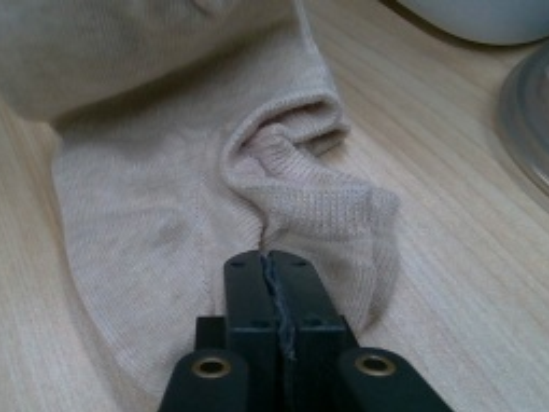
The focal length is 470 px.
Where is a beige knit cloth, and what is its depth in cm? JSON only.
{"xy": [181, 89], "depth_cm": 13.4}
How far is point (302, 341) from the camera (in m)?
0.06
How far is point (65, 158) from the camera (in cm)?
13.7
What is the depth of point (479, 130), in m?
0.14
